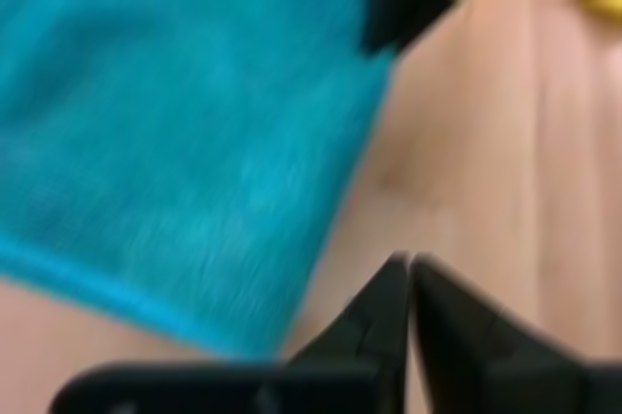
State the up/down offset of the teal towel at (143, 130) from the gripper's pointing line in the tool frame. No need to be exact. 26 millimetres up
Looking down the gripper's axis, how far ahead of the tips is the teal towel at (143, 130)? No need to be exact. roughly 60 millimetres
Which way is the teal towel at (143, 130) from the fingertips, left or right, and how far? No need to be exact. 94 millimetres to the left
